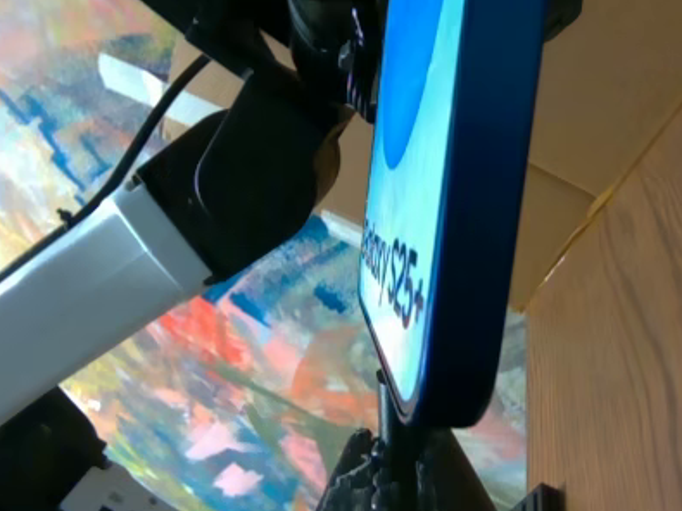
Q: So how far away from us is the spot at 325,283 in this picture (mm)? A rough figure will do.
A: ~928 mm
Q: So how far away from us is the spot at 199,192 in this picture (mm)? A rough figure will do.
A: ~215 mm
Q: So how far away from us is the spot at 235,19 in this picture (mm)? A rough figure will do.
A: ~221 mm
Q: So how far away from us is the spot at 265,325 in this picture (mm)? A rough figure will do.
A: ~1018 mm
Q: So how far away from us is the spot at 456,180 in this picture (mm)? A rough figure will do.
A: ~51 mm
